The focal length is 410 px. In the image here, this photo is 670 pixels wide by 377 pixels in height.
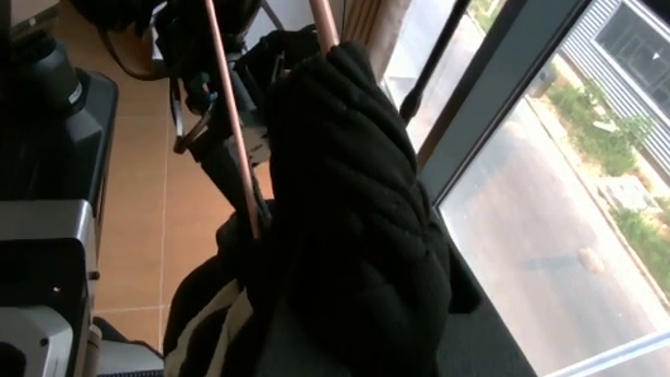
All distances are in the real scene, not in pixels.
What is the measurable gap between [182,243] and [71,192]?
844mm

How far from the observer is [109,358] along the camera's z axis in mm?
843

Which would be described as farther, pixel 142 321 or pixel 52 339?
pixel 142 321

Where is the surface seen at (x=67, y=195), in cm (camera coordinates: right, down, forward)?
(-29.4, 0.8, 44.5)

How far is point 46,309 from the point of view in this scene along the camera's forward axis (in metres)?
0.382

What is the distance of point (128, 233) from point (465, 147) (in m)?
1.042

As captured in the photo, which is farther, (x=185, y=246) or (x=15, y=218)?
(x=185, y=246)

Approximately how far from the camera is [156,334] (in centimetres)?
108.4

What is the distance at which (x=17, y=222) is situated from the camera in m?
0.411

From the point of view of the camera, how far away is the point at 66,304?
0.392 metres

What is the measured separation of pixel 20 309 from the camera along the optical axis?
1.226ft

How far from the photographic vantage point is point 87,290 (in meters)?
0.413

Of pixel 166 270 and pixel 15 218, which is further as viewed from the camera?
pixel 166 270

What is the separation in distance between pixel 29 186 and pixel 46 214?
0.149ft

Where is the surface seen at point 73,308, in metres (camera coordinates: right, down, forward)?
(-0.256, 0.117, 0.392)

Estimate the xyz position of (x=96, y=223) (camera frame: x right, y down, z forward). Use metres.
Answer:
(-0.269, 0.039, 0.457)

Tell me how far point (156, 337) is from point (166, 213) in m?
0.401

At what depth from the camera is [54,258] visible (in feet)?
1.345

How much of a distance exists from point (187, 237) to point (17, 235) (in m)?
0.890

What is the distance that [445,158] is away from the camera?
1207 millimetres

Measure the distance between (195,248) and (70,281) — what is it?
0.869 metres
